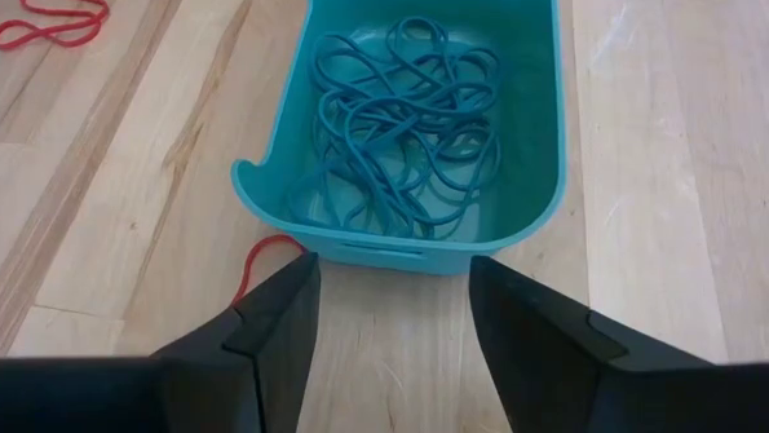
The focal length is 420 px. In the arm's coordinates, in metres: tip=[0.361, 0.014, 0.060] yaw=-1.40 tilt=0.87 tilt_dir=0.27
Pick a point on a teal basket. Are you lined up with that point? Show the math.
Teal basket: at (491, 4)
Going straight down, the gripper lands at: (400, 330)
Gap right in the image ≈ 0.050 m
Gap up in the image ≈ 0.145 m
Image right, in the arm's axes = (cos(yaw), sin(yaw)) = (cos(-1.40), sin(-1.40)) = (0.170, -0.985)
Image up, in the arm's axes = (-sin(yaw), cos(yaw)) = (0.985, 0.170)
Move = gap right × image right + gap up × image up = 0.050 × (0.170, -0.985) + 0.145 × (0.985, 0.170) = (0.151, -0.025) m
Target = tip + move = (0.361, 0.014) + (0.151, -0.025) = (0.512, -0.011) m
Length of the move = √(0.151² + (-0.025)²) = 0.153 m
Lined up (within 0.02 m)? 0.153 ≥ 0.02, so no
